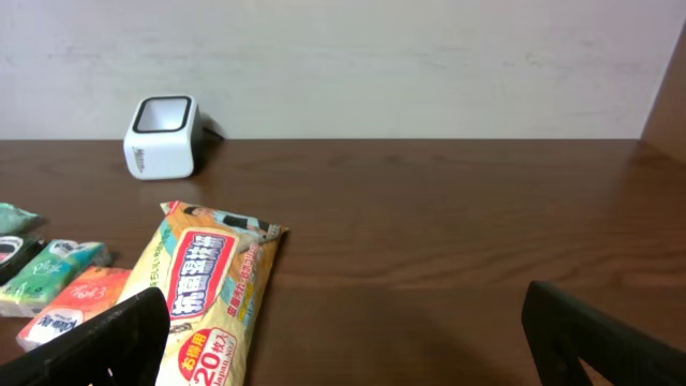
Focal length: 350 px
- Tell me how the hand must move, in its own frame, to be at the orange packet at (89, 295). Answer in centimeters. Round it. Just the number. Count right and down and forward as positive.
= [-20, 12, 14]
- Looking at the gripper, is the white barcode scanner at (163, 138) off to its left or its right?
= left
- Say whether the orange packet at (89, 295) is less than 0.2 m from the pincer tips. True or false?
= False.
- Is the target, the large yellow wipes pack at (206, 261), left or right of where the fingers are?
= left
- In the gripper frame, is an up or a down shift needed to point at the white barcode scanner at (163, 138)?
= down
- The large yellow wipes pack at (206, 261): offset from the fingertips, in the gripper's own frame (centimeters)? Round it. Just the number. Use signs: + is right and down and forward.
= [-11, 9, 15]
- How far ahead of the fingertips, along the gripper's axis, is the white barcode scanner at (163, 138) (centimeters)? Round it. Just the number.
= 38
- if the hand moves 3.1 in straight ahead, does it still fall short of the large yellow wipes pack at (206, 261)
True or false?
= True.
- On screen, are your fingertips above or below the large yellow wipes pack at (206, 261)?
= Below.
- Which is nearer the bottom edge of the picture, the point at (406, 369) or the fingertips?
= The point at (406, 369).
